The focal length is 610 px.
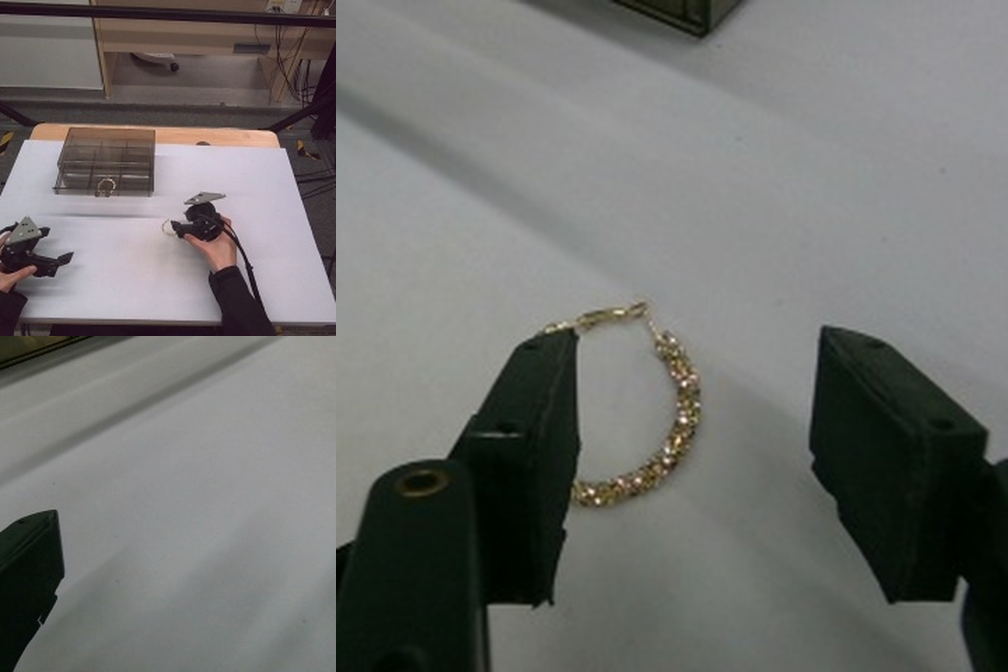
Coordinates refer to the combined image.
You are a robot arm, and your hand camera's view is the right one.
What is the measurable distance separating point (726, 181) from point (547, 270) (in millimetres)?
52

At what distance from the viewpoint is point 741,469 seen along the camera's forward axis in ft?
0.403

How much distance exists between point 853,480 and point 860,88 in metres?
0.126

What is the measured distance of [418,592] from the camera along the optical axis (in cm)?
5.1

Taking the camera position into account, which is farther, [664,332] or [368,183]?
[368,183]

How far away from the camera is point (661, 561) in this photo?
115 mm

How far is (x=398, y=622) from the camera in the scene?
48 mm

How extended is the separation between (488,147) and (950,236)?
0.122 meters

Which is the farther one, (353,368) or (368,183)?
(368,183)

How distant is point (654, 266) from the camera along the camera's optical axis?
146mm

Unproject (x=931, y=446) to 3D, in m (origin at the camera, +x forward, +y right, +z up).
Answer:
(0.070, 0.029, -0.012)

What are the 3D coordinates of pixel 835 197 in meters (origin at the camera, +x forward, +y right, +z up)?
(0.154, 0.041, 0.035)

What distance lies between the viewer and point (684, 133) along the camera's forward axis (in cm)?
16.6

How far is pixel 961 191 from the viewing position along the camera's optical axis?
15.3 centimetres

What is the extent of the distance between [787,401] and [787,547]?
0.097 feet

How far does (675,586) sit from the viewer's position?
11.3cm

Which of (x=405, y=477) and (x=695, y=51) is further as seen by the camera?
(x=695, y=51)
